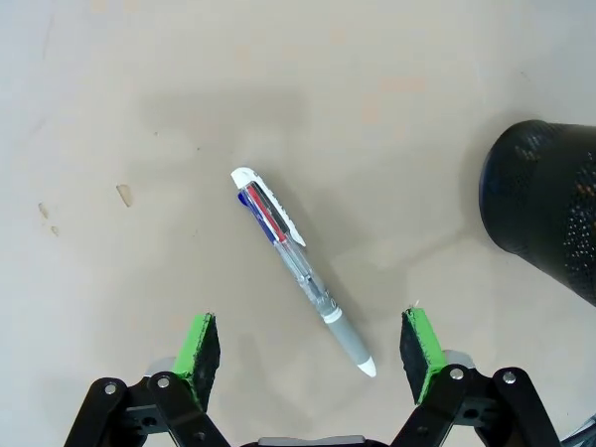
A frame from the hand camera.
What is the depth value of the spot at pixel <371, 427>?
A) 22 centimeters B) 48 centimeters
A)

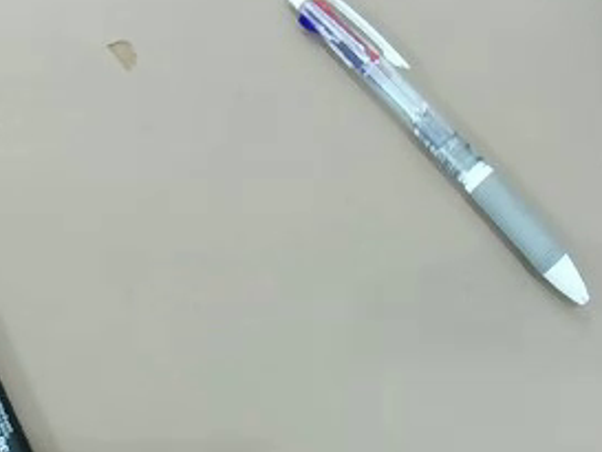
What is the depth value of the white-silver pen at <439, 140>?
A) 43 centimeters B) 15 centimeters C) 25 centimeters D) 9 centimeters
C)

